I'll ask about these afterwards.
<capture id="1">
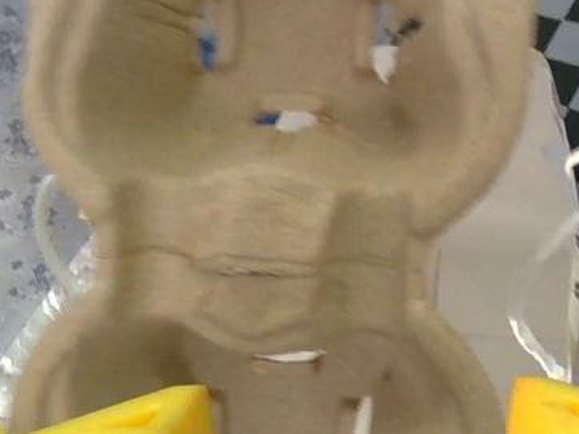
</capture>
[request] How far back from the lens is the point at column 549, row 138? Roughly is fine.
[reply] roughly 9 inches
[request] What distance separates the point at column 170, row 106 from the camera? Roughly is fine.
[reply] roughly 6 inches
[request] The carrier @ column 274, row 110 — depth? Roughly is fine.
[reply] roughly 6 inches
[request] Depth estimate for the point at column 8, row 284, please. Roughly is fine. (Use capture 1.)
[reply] roughly 28 inches
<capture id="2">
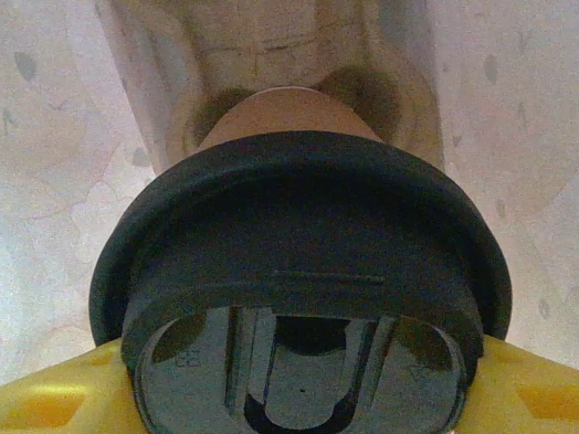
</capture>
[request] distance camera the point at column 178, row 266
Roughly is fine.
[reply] roughly 3 inches
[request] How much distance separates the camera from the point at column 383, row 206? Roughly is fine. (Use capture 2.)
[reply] roughly 3 inches
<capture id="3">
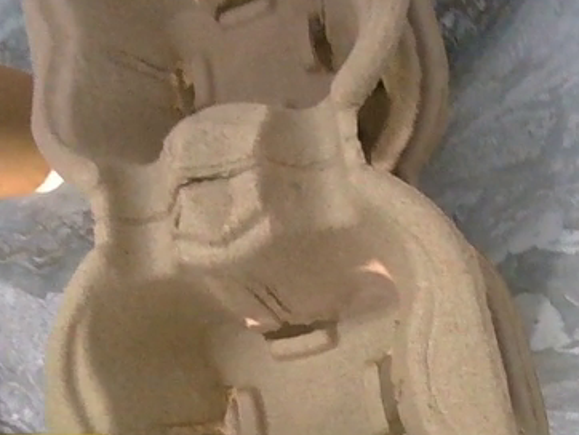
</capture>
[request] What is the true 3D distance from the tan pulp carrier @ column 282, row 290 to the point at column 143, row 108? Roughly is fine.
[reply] roughly 3 inches
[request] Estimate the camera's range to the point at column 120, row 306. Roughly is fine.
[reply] roughly 6 inches
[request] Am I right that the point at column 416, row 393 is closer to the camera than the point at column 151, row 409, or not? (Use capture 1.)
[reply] no
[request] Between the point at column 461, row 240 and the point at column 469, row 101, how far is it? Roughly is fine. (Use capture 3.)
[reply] roughly 4 inches
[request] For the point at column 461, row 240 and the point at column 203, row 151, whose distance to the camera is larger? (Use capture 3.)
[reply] the point at column 203, row 151
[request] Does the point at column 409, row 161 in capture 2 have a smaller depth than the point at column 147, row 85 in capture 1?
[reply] yes
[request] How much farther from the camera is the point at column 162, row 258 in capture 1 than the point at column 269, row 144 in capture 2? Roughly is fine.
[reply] 2 inches
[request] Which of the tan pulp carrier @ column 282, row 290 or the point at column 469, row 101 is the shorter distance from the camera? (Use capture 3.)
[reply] the tan pulp carrier @ column 282, row 290
